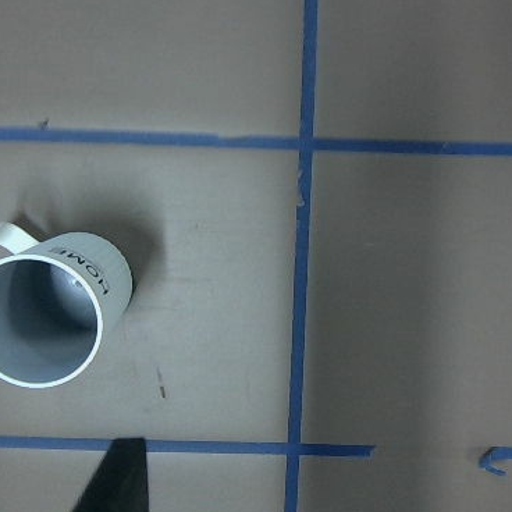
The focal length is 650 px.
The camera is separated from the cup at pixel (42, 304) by forty-two centimetres.
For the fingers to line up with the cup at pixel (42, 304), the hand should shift eighteen centimetres to the left.
